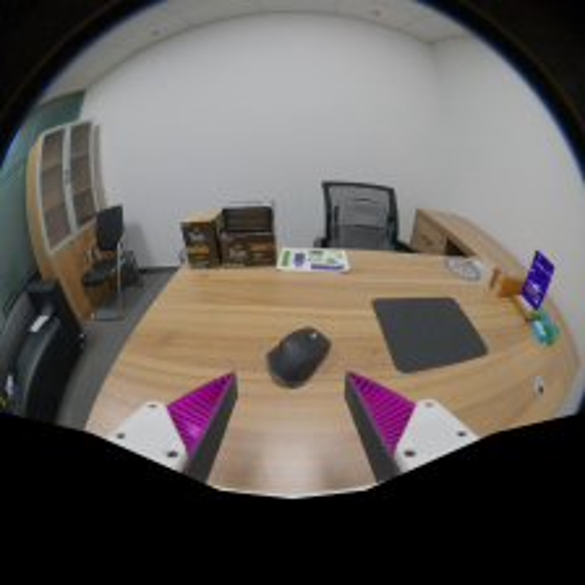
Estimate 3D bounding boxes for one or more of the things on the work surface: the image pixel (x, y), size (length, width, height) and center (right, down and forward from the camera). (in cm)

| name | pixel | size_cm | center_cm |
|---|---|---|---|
| black computer mouse | [293, 361] | [10.4, 6.5, 4.7] | [1.4, 10.2, 34.7] |

